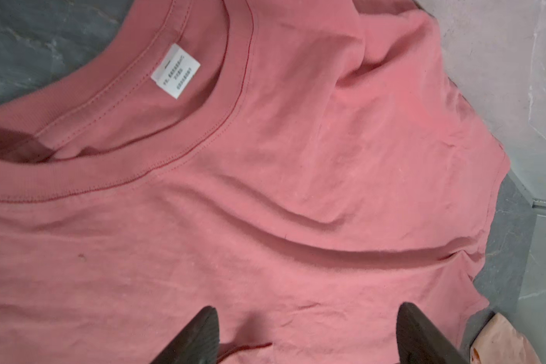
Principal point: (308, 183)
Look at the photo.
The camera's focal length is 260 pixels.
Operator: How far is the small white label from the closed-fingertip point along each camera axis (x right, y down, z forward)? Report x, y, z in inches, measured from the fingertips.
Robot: (-3.3, -4.6, 2.9)
